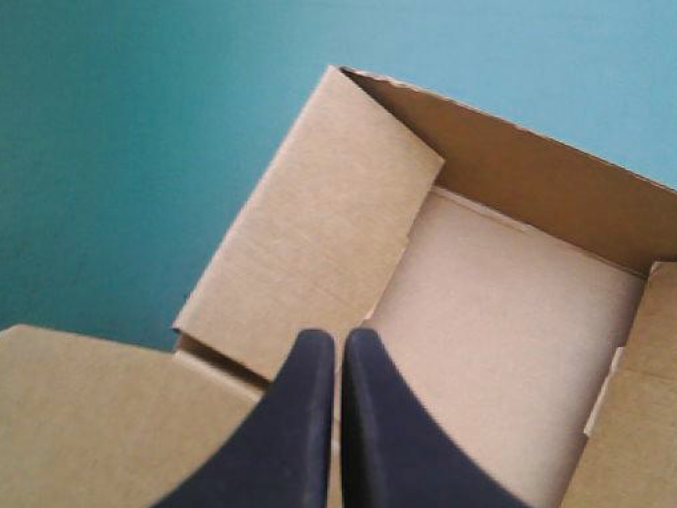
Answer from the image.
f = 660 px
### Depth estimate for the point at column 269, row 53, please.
52.4 centimeters

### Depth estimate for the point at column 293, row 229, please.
35.6 centimeters

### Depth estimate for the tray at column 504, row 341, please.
44.1 centimeters

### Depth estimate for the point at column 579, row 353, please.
43.6 centimeters

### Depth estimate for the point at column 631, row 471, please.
36.5 centimeters

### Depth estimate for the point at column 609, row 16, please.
51.8 centimeters

